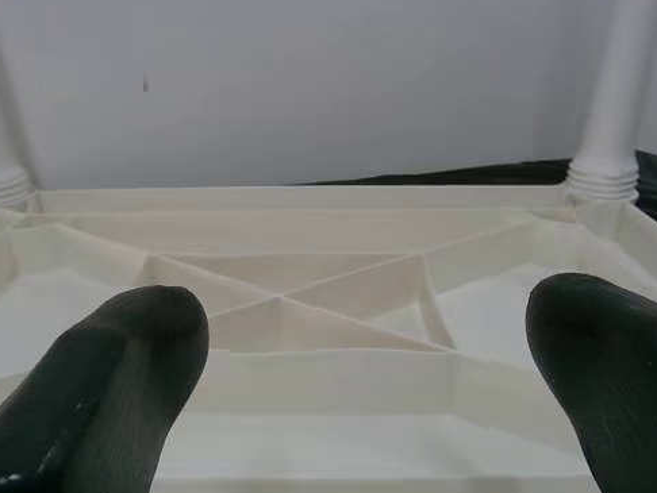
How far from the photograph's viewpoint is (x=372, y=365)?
268 mm

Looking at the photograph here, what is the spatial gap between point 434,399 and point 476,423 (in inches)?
0.85

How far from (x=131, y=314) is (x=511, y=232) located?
36.2cm

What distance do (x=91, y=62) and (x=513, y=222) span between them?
0.371 meters

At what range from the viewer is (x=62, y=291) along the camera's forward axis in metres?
0.372

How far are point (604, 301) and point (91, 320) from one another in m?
0.076

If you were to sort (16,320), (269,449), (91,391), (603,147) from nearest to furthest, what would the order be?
(91,391) < (269,449) < (16,320) < (603,147)

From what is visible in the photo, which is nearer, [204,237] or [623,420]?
[623,420]

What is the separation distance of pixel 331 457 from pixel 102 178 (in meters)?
0.374

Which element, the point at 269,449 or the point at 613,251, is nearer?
the point at 269,449

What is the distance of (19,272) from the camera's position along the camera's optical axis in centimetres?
39.0

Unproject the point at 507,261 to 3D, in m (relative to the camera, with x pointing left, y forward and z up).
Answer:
(-0.129, 0.402, -0.011)

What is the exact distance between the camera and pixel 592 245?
39.6cm

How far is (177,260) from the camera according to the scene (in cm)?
35.5

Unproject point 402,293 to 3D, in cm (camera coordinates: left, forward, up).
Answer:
(-4.6, 34.8, -2.9)

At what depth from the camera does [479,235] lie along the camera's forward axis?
39.0 centimetres

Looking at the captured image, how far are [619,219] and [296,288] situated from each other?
10.32 inches

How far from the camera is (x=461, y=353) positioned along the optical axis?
0.876 feet

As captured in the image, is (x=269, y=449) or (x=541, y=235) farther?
(x=541, y=235)

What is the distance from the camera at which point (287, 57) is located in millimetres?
531

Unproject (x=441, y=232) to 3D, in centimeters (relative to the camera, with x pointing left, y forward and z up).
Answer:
(-8.5, 42.3, 1.1)

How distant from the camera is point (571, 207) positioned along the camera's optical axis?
17.08 inches

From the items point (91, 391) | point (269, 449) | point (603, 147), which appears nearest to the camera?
point (91, 391)
